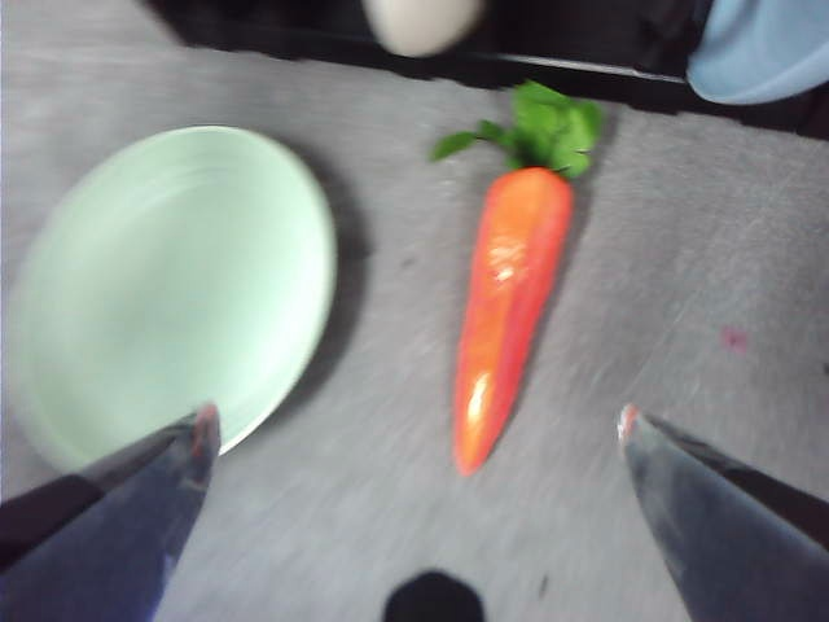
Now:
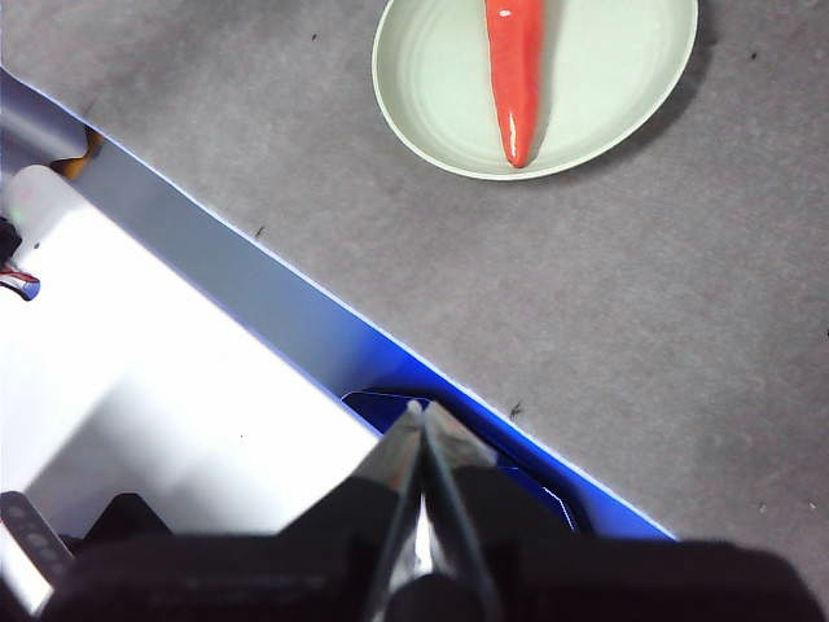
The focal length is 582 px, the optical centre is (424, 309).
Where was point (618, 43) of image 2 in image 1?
[275, 273]
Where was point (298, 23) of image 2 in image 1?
out of view
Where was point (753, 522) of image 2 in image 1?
out of view
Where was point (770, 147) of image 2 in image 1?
[441, 365]
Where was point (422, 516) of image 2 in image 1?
moved
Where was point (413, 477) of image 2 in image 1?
on the gripper
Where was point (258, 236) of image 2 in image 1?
out of view
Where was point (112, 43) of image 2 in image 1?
out of view
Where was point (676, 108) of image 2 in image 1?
[345, 336]
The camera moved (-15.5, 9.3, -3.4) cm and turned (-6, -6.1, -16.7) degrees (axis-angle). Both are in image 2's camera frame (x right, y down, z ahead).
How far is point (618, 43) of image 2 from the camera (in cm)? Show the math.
Same point in image 1: (275, 273)
Lens distortion: small
Corrected for the turn = (275, 273) rotated by (6, 6.1, 16.7) degrees = (362, 181)
Shift in x = 362 − 618 = -256 px
Pixels from centre = 362 − 424 = -62 px
Depth = (focal length × move right − pixels from centre × move ahead) ÷ shift = (582 × (-15.5) − (-62) × (-3.4)) ÷ (-256) = (-9021 − 210.8) ÷ (-256) = -9231.8 ÷ (-256) = 36.1 cm
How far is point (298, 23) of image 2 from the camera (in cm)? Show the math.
Same point in image 1: out of view, so can't triangulate
Depth ≈ 44.8 cm
